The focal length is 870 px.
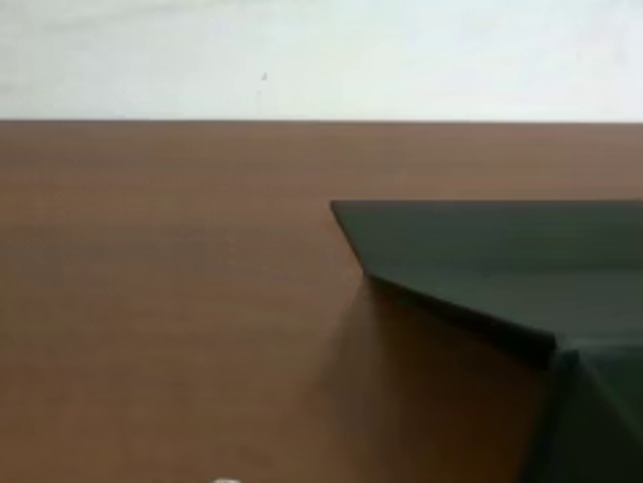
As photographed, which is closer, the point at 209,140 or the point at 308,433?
the point at 308,433

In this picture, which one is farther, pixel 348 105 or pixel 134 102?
pixel 348 105

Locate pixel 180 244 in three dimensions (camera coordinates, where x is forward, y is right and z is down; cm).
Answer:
(47.3, -7.9, 0.1)

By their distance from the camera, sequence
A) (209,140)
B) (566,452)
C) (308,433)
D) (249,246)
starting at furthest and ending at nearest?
1. (209,140)
2. (249,246)
3. (308,433)
4. (566,452)

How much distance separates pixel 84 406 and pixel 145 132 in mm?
287

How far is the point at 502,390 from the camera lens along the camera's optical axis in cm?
40.8

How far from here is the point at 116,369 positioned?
375mm

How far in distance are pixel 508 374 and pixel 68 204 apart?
256mm

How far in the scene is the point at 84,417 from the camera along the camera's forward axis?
345 mm

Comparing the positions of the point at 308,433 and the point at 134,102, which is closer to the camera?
the point at 308,433

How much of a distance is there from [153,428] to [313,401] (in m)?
0.072

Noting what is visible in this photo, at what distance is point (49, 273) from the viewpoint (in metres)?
0.430

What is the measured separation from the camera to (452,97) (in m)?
0.670

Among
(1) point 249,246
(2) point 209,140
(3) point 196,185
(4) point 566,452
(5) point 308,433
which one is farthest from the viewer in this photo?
(2) point 209,140

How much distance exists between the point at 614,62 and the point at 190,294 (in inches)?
16.18

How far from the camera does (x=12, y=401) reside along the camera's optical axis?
0.346m

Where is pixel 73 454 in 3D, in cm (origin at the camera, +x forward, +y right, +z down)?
(32.7, -9.7, 8.3)

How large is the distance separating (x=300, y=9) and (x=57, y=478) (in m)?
0.388

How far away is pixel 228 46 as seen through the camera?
60.1 cm

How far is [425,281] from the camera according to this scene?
1.509ft

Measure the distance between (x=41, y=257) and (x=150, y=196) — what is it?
95 millimetres

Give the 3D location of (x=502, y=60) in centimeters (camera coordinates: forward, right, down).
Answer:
(66.4, 12.7, -13.2)

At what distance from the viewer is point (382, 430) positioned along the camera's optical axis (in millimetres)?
371
